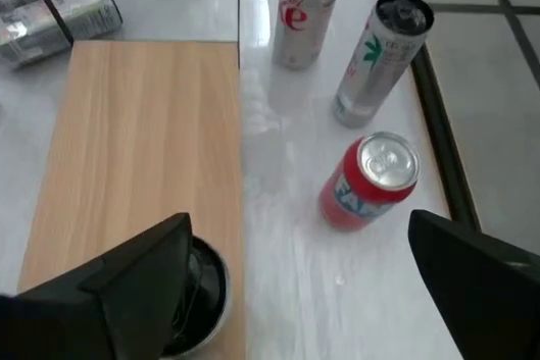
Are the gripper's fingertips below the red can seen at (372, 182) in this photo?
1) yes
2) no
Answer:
1)
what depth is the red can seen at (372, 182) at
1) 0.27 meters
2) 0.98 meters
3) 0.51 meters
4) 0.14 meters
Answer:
1)
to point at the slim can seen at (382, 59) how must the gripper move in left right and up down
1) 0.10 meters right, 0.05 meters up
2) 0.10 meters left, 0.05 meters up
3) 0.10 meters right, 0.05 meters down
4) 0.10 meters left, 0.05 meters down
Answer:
1)
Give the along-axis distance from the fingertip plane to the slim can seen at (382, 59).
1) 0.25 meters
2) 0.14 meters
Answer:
1)
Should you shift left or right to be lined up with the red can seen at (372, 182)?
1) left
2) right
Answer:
2)
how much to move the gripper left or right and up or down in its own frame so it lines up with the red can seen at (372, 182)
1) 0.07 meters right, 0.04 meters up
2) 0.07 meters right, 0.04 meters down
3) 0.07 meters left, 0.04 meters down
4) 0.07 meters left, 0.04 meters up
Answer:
2)
